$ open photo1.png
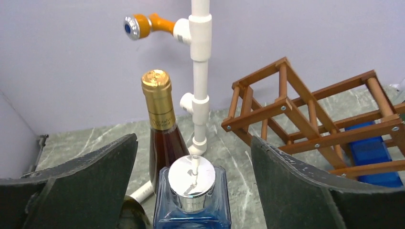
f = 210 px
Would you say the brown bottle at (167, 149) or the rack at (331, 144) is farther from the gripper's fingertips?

The rack.

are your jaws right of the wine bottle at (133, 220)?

Yes.

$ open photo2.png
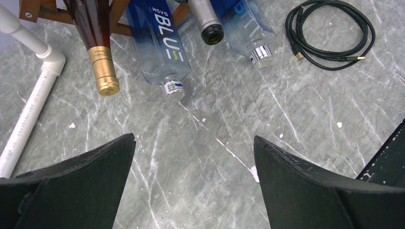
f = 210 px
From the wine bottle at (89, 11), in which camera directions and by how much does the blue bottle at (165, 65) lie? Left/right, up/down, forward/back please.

Right by 10.3 cm, down by 7.1 cm, forward by 2.2 cm.

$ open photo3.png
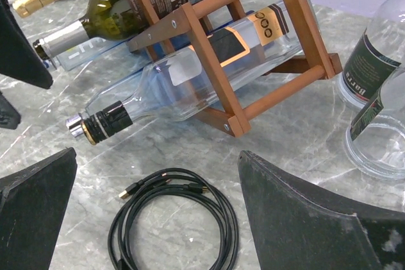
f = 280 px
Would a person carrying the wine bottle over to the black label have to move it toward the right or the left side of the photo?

Right.

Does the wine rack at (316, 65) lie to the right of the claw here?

Yes.

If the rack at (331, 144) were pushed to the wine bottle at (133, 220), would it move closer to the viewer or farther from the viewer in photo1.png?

Closer.

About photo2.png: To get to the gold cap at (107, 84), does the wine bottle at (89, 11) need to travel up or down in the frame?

Down.

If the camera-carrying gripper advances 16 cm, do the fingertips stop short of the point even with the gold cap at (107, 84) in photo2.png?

No.

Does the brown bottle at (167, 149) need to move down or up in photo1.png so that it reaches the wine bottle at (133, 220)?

Down.

